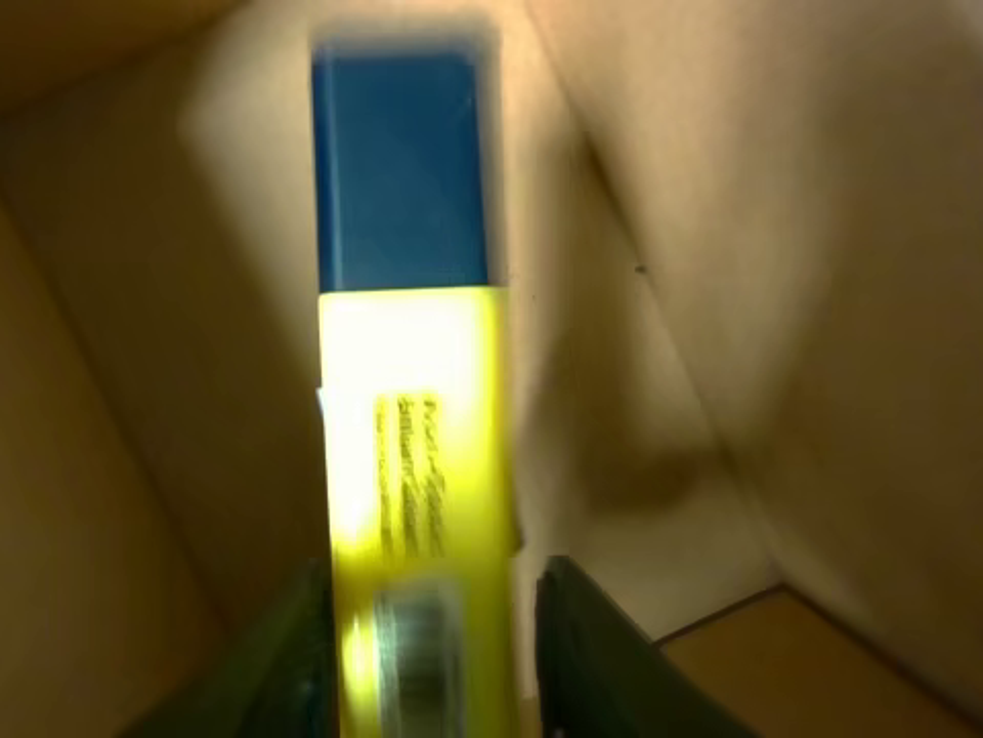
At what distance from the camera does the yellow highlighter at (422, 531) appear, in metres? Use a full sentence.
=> By my estimate, the yellow highlighter at (422, 531) is 0.077 m from the camera.
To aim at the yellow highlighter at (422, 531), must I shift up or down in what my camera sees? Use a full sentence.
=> From the wrist cam's viewpoint, getting the tool on the yellow highlighter at (422, 531) means going up.
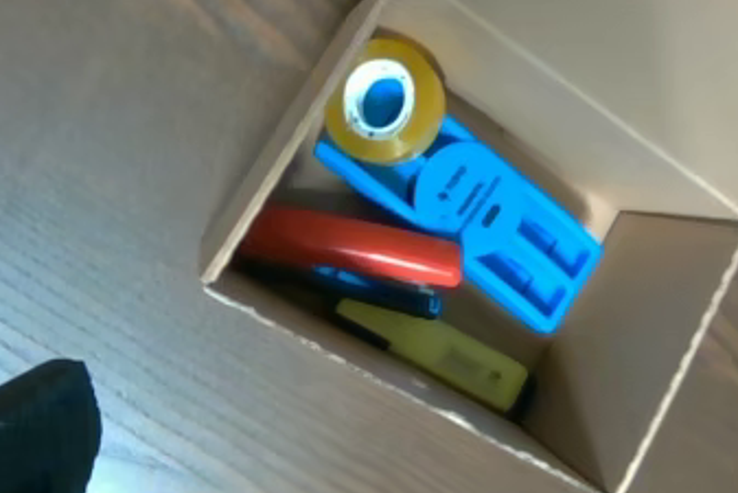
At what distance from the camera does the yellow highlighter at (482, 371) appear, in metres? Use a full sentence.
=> By my estimate, the yellow highlighter at (482, 371) is 0.356 m from the camera.
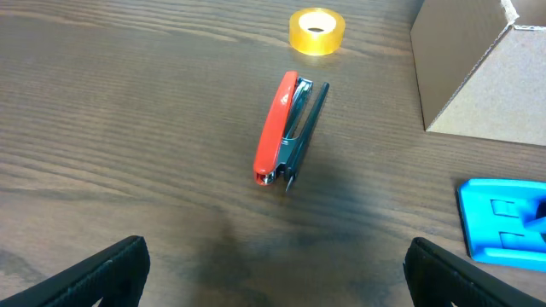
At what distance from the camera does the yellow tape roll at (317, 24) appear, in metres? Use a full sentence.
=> By my estimate, the yellow tape roll at (317, 24) is 0.282 m from the camera.
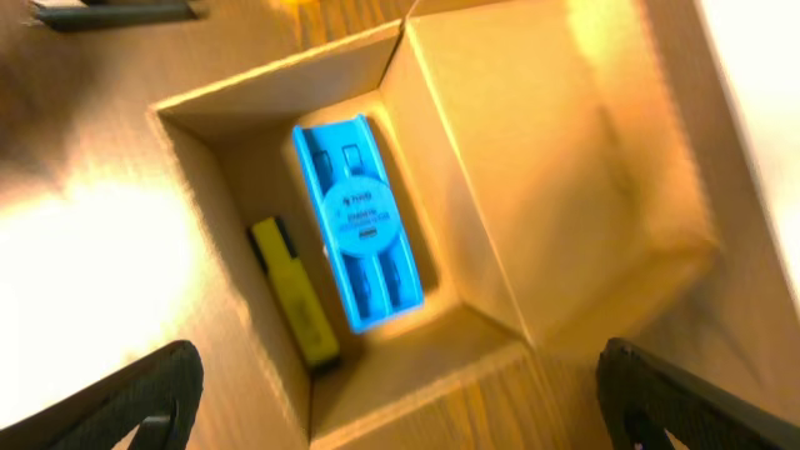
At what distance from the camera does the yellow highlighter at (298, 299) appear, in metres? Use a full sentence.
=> By my estimate, the yellow highlighter at (298, 299) is 0.288 m from the camera.
